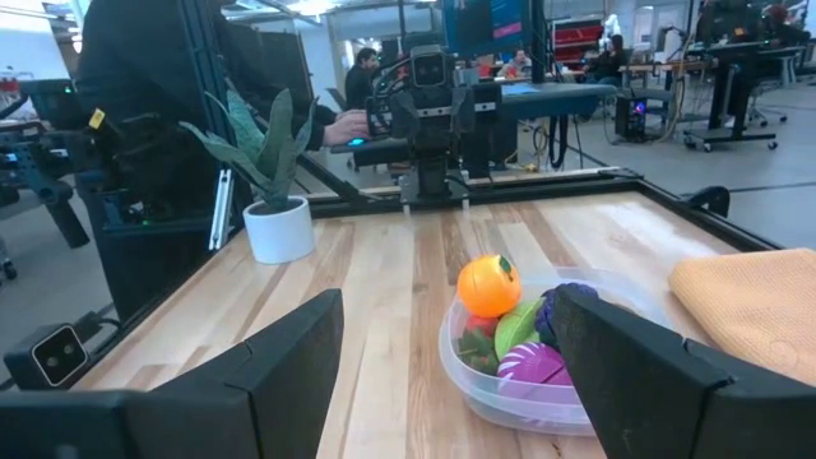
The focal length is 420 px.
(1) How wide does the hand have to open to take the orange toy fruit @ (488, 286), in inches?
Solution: Around 2.1 in
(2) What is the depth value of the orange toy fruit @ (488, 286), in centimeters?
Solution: Around 34.3 cm
